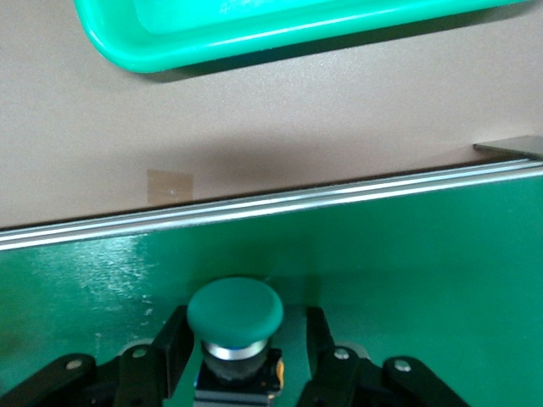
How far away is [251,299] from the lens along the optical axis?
0.133 metres

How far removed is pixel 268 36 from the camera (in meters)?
0.160

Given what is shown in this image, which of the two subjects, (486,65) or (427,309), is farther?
(486,65)

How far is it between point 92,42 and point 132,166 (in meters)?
0.072

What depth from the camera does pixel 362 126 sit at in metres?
0.197

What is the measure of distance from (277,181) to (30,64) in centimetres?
16.1

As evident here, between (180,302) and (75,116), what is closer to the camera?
(180,302)

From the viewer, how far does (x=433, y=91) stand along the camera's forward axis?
0.624 feet

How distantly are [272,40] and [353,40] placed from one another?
0.052m

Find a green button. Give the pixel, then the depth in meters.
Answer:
[236,315], 0.126 meters

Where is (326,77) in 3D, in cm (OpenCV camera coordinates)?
(3.0, -7.4, 18.9)

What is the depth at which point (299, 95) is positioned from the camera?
0.193 metres

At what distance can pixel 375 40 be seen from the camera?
183mm

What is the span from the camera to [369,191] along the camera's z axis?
143 millimetres

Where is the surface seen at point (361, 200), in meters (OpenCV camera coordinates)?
(0.037, -0.002, 0.138)

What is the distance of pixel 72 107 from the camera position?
0.648 ft

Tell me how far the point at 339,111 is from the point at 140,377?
6.49 inches

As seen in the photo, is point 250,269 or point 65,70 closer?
point 250,269
